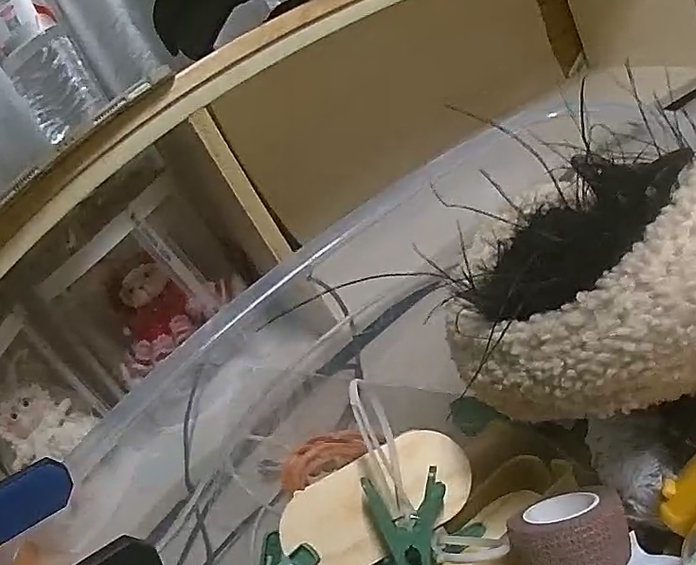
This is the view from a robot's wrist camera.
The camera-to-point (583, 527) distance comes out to 16.7 centimetres.
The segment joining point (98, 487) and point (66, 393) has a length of 17.8 centimetres.
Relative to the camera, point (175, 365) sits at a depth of 60.6 centimetres.
